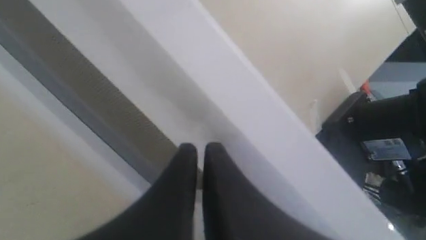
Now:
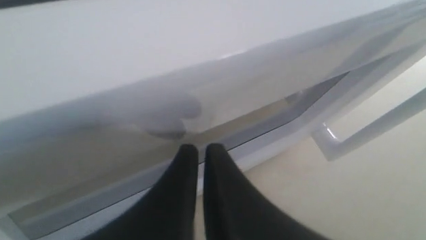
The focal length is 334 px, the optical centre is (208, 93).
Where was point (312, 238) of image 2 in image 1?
on the gripper
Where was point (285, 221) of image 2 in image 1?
on the gripper
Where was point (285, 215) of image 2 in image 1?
on the gripper
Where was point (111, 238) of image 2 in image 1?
on the gripper
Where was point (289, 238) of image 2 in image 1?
on the gripper
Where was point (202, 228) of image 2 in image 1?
on the gripper
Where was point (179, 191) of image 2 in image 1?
on the gripper
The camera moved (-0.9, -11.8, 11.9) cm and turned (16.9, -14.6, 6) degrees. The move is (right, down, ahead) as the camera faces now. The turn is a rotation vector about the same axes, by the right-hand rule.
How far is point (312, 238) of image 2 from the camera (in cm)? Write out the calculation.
In image 1: it moves with the camera, so can't triangulate
Depth by eye ~ 6.2 cm
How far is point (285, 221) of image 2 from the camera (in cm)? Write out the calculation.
In image 1: it moves with the camera, so can't triangulate
Depth by eye ~ 7.0 cm
